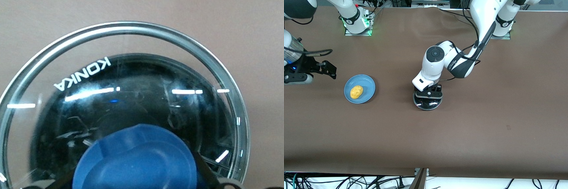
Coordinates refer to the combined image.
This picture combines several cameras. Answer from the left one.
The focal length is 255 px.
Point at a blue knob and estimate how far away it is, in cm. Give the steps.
Location: (138, 174)
Edge pixels: (75, 171), (196, 171)
Apparent size = 196 - 75 = 121 px
Actual size: about 5.8 cm
Distance from the camera = focal length * actual size / apparent size = 255 * 5.8 / 121 = 12.2 cm
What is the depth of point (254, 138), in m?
0.307
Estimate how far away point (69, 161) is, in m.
0.169
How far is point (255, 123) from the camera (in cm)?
30.7
